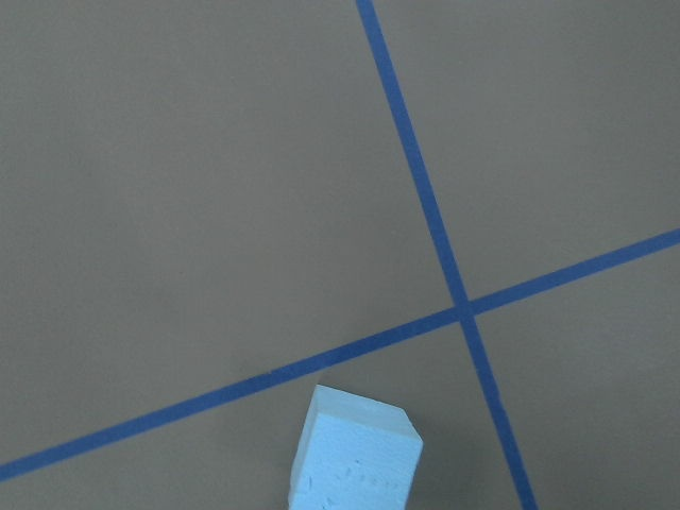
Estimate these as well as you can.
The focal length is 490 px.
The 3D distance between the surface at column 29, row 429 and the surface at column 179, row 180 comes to 179 millimetres.
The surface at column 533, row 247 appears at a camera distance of 323 millimetres.
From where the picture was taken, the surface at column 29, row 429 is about 302 millimetres away.
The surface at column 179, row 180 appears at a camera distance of 306 millimetres.
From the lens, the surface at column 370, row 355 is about 316 millimetres away.
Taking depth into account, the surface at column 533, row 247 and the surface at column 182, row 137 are 235 millimetres apart.
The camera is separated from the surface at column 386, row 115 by 314 millimetres.
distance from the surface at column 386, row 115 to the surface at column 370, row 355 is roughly 154 millimetres
